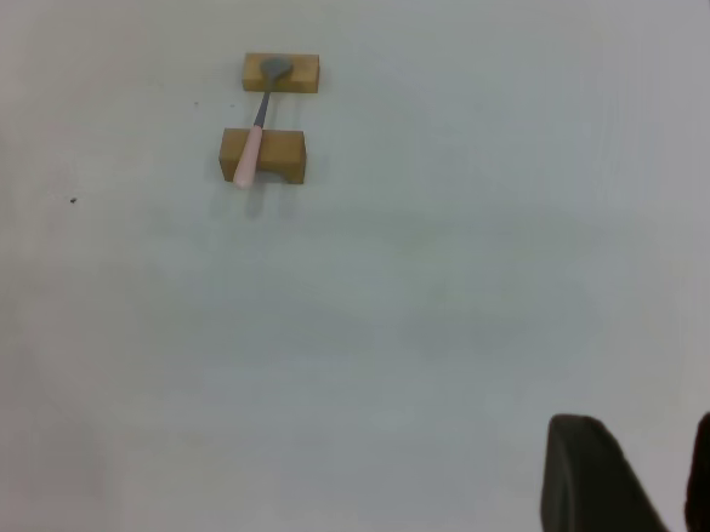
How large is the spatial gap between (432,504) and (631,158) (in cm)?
31.3

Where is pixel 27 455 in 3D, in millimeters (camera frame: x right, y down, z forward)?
(-206, 119, 468)

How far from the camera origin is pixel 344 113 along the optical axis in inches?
23.74

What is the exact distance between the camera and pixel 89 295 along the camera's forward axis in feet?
1.713

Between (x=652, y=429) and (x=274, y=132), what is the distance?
0.334 metres

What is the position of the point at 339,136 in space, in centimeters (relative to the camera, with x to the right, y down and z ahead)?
(-1.3, -10.4, 59.2)

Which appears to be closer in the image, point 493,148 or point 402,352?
point 402,352

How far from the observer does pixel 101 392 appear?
1.602 ft

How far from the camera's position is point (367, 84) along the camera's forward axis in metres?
0.618

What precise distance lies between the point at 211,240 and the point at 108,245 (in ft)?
0.244

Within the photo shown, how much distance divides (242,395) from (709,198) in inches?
14.87

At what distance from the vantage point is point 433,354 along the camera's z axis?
0.503 meters

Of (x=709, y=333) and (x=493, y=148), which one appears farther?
(x=493, y=148)

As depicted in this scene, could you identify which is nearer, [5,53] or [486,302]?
[486,302]

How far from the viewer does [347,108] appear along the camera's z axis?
0.606m

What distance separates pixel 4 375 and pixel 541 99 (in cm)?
45.5

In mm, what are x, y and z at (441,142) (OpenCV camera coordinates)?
(69, -99, 589)

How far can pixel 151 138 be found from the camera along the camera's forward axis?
0.588 meters

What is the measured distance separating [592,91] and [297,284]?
299mm

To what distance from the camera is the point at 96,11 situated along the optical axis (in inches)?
25.76

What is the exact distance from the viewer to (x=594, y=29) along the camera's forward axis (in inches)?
25.60
